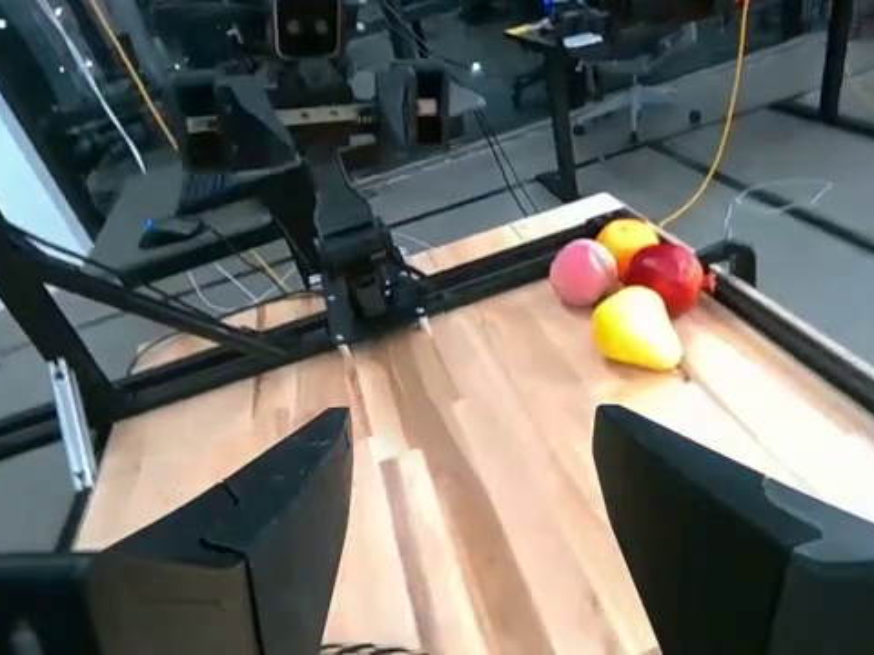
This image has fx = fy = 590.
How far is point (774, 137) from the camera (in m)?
2.98
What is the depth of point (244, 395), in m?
0.73
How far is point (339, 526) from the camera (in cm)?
9.2
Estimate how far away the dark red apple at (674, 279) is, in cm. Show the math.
True span ≈ 7.8 cm
Opposite edges: (635, 252), (697, 295)
Apparent span = √((697 − 635)² + (295 − 252)²) = 75 px
Depth = focal length × true span / apparent span = 590 × 7.8 / 75 = 61.4 cm
